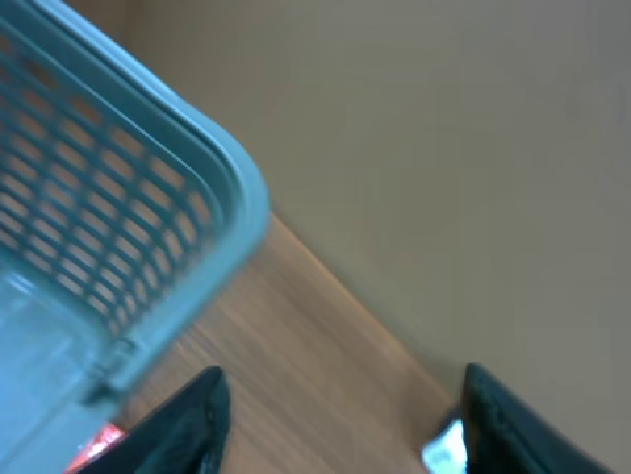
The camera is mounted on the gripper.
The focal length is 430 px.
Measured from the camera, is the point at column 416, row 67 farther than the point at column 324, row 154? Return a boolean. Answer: False
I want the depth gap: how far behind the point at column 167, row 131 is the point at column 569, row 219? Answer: 186 mm
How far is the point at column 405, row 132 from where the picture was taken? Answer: 541 mm
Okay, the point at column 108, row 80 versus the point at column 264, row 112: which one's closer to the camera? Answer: The point at column 108, row 80
